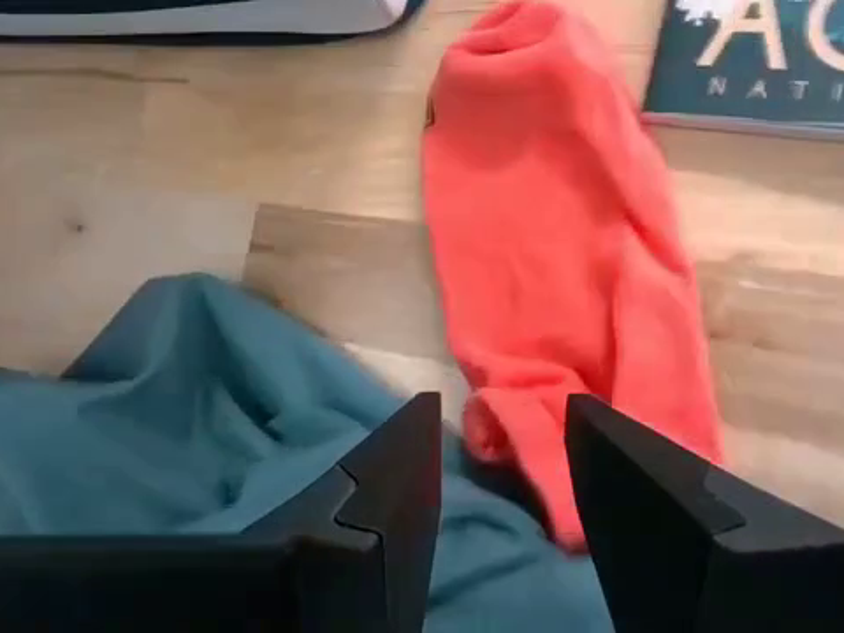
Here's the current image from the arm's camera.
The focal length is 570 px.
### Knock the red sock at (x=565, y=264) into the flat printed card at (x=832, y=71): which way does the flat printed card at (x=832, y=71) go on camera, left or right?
Right

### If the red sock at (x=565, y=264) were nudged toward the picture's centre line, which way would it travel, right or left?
Left

